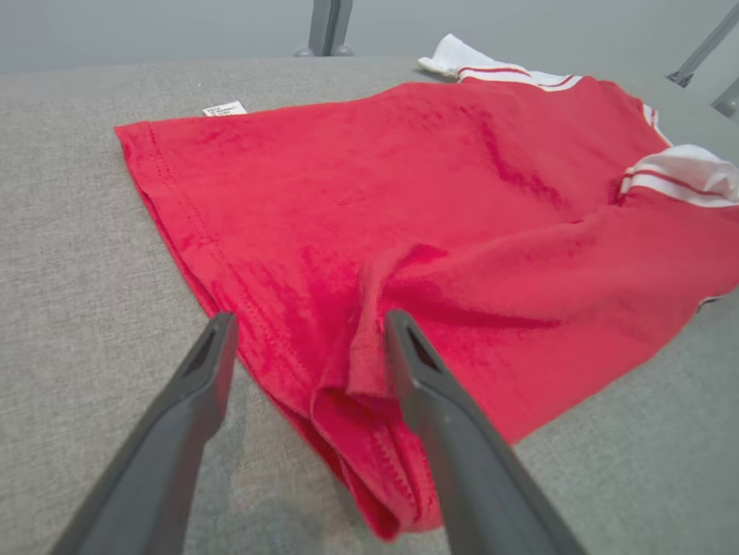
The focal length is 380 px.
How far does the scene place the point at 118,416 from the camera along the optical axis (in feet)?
0.403

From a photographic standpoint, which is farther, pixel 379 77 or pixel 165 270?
pixel 379 77

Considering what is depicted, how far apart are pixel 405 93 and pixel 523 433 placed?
0.216m

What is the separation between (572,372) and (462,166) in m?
0.131

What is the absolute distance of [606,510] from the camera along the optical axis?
16.2cm

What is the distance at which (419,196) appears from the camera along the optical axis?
218 mm

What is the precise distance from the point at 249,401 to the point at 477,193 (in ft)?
0.557

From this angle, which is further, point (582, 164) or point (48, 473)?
point (582, 164)

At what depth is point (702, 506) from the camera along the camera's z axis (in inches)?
7.06

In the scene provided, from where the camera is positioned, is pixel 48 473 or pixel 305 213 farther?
pixel 305 213

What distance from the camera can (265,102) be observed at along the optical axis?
250 millimetres

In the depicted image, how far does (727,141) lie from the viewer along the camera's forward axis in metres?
0.449

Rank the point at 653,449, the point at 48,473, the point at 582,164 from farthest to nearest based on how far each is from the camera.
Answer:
the point at 582,164, the point at 653,449, the point at 48,473

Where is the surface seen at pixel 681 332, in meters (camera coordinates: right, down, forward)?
(0.170, 0.030, 0.227)

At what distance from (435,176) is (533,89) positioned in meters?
0.166

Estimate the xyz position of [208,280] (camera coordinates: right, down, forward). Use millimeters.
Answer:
(-68, 2, 155)

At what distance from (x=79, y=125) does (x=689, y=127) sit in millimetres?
563

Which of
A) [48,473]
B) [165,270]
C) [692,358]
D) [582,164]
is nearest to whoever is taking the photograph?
[48,473]

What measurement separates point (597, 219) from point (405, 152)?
0.114m

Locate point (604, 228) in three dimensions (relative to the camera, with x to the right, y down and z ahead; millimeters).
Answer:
(130, -27, 228)

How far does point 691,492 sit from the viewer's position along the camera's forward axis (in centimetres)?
18.1

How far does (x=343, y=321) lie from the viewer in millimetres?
161

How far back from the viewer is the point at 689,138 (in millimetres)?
408
